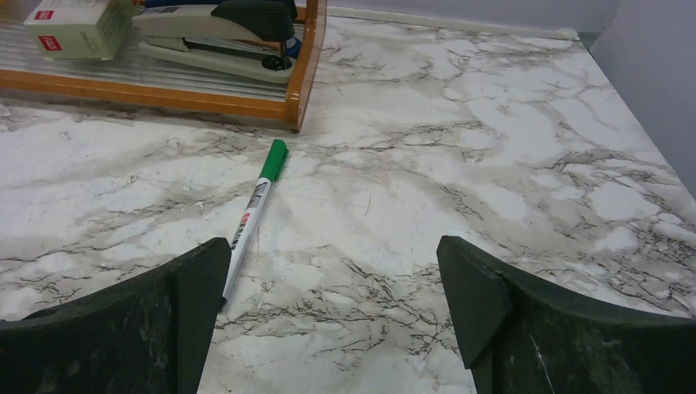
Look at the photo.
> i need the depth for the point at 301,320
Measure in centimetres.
About 21 cm.
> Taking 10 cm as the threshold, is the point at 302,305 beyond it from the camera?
Yes.
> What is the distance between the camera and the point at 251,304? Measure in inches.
About 8 in.
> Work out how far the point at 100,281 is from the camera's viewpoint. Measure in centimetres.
About 21 cm.
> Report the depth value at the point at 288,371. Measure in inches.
About 8 in.
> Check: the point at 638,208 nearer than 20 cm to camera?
No.
